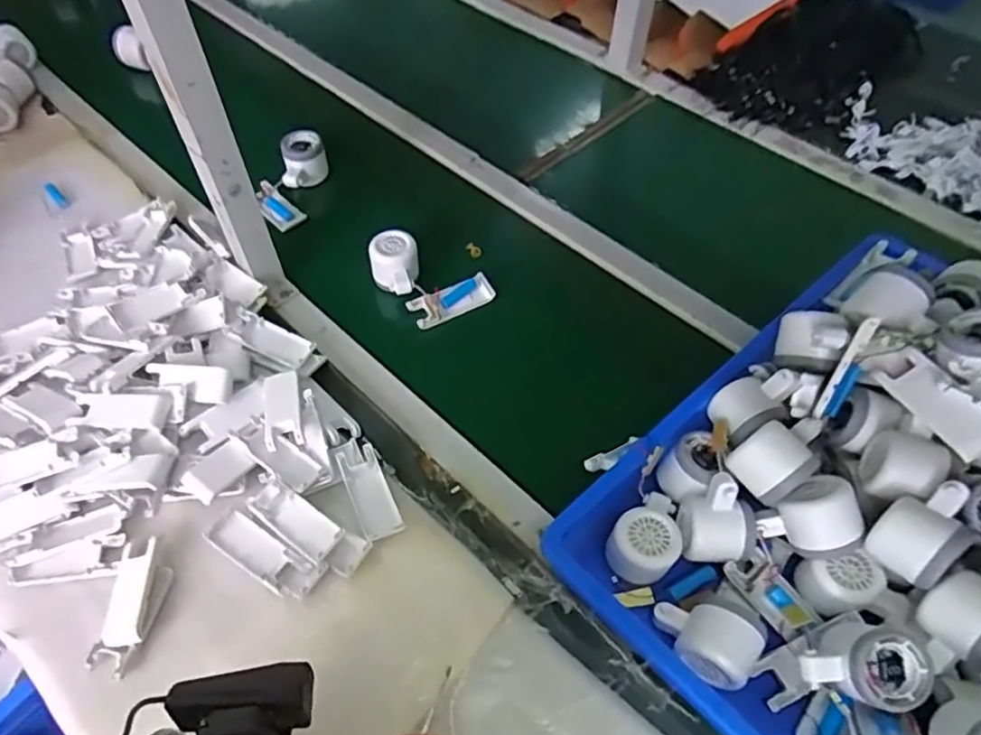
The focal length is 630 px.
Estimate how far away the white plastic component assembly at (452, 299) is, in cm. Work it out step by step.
Opposite edges: (372, 237), (492, 301)
True span: about 16.6 cm
Apparent span = sqrt((492 - 372)^2 + (301 - 237)^2) = 136 px
Distance = focal length * true span / apparent span = 630 * 16.6 / 136 = 76.9 cm
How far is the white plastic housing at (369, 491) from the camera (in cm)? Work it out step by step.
Opposite edges: (349, 441), (387, 537)
True span: about 10.3 cm
Apparent span = sqrt((387 - 349)^2 + (537 - 441)^2) = 103 px
Distance = focal length * true span / apparent span = 630 * 10.3 / 103 = 63.0 cm
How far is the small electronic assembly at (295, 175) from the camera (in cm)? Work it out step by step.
Opposite edges: (317, 132), (271, 225)
True span: about 14.5 cm
Apparent span = sqrt((317 - 271)^2 + (225 - 132)^2) = 104 px
Distance = focal length * true span / apparent span = 630 * 14.5 / 104 = 87.8 cm
